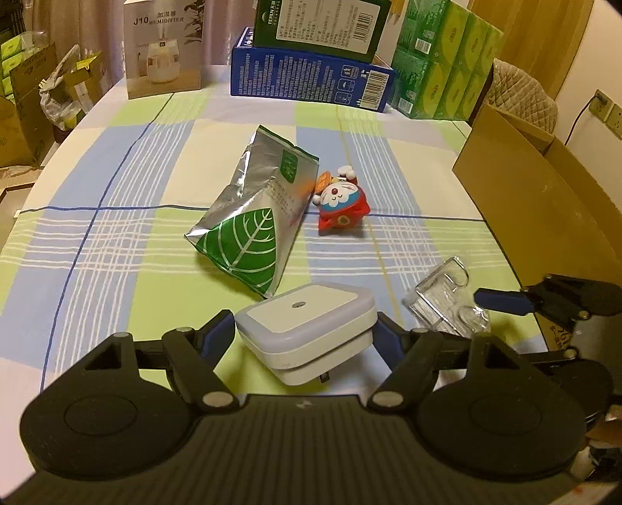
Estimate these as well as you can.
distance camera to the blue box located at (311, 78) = 43.0 cm
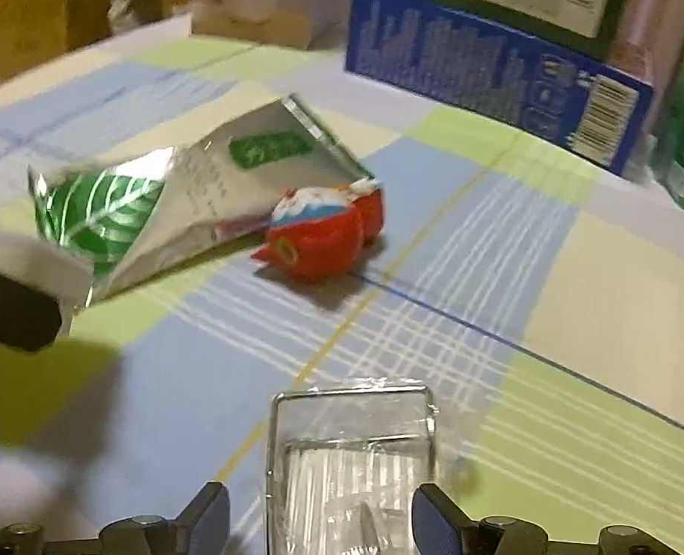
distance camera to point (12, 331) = 13.0 cm
